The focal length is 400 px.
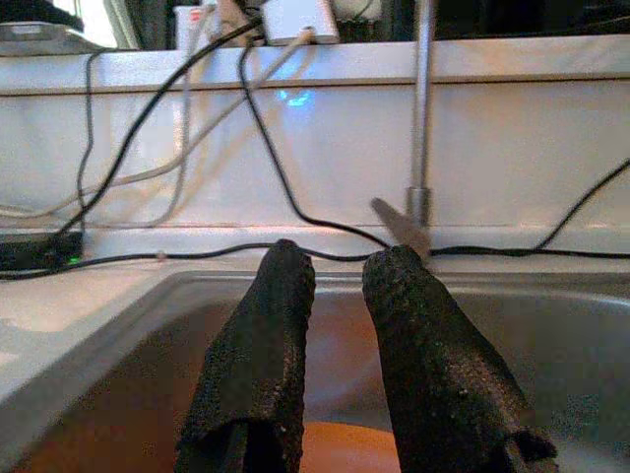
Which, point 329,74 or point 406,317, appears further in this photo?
point 329,74

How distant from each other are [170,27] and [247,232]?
265mm

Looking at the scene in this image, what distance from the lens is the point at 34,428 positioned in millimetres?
200

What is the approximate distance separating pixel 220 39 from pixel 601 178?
1.471 ft

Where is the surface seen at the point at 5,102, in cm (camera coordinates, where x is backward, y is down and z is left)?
(-46.2, -15.5, 36.6)

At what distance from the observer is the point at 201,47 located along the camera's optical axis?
417mm

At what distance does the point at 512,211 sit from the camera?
17.99 inches

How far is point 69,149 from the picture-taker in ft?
1.531

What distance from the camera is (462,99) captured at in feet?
1.402

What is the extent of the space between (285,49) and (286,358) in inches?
15.09

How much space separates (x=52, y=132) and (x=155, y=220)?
0.514 ft

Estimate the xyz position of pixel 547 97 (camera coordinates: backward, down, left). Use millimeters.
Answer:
(-421, -148, -254)

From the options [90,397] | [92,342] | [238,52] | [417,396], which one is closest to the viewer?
[417,396]

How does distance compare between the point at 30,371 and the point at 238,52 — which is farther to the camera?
the point at 238,52

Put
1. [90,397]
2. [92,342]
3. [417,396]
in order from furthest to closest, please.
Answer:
[92,342]
[90,397]
[417,396]

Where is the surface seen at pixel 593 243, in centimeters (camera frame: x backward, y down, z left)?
(-44.1, 1.2, -31.8)

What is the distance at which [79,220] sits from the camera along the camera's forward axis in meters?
0.427

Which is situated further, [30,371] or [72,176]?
[72,176]

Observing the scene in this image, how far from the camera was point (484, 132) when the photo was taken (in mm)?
436

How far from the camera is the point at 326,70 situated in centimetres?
41.5

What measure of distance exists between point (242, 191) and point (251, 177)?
0.79 inches

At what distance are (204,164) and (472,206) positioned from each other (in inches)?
12.57

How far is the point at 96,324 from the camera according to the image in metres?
0.310
